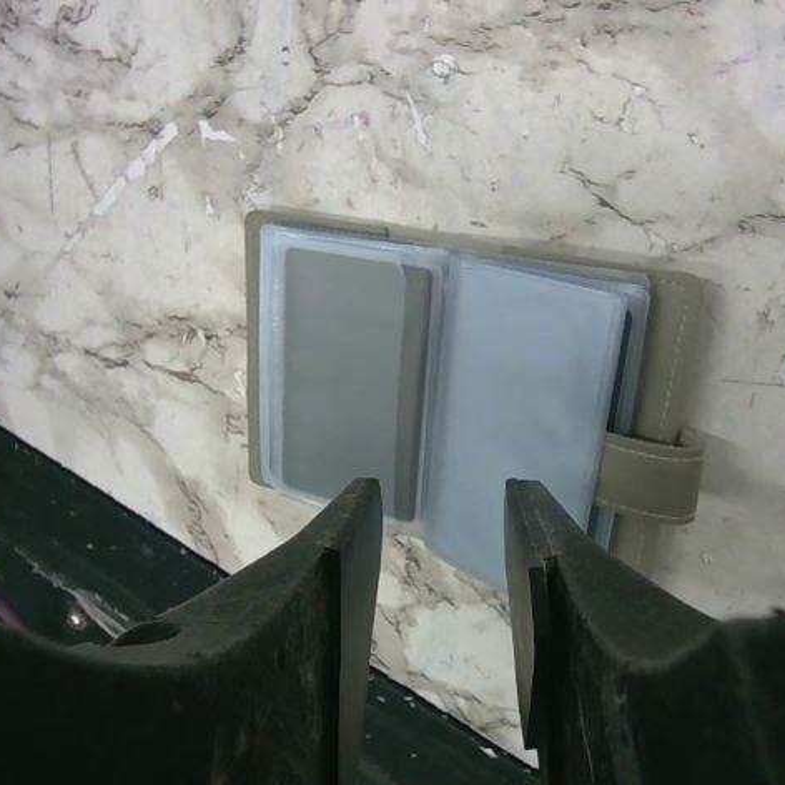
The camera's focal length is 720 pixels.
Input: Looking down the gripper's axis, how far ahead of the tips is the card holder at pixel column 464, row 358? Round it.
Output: Around 6 centimeters
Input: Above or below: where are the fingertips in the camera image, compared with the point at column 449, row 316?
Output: Below
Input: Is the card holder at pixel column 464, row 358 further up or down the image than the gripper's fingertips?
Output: Up
